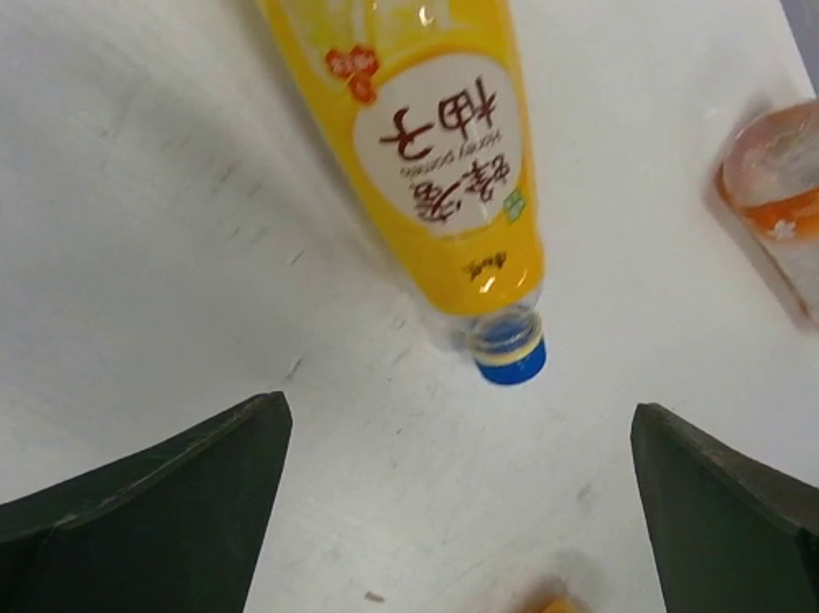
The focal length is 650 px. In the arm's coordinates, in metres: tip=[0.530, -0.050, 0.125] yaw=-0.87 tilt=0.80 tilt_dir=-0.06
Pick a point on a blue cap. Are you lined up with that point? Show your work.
Blue cap: pixel (505, 344)
Where the gripper would land if lowered straight down: (299, 305)
Gap right in the picture ~ 0.069 m
Gap up in the picture ~ -0.019 m
Picture right, in the arm's axes = (cos(yaw), sin(yaw)) = (cos(-0.87), sin(-0.87)) = (0.645, -0.764)
Picture up, in the arm's axes = (-sin(yaw), cos(yaw)) = (0.764, 0.645)
Move = gap right * picture right + gap up * picture up = 0.069 * (0.645, -0.764) + (-0.019) * (0.764, 0.645) = (0.030, -0.065) m
Target = tip + move = (0.530, -0.050) + (0.030, -0.065) = (0.560, -0.115) m
Distance to move = sqrt(0.030**2 + (-0.065)**2) = 0.072 m
Lined up (within 0.02 m)? 0.072 >= 0.02, so no
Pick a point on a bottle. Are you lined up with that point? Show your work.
Bottle: pixel (798, 179)
Where the gripper would land if lowered straight down: (299, 305)
Gap right in the picture ~ 0.218 m
Gap up in the picture ~ 0.038 m
Picture right, in the arm's axes = (cos(yaw), sin(yaw)) = (cos(-0.87), sin(-0.87)) = (0.645, -0.764)
Picture up, in the arm's axes = (-sin(yaw), cos(yaw)) = (0.764, 0.645)
Move = gap right * picture right + gap up * picture up = 0.218 * (0.645, -0.764) + 0.038 * (0.764, 0.645) = (0.170, -0.142) m
Target = tip + move = (0.530, -0.050) + (0.170, -0.142) = (0.700, -0.192) m
Distance to move = sqrt(0.170**2 + (-0.142)**2) = 0.222 m
Lined up (within 0.02 m)? 0.222 >= 0.02, so no
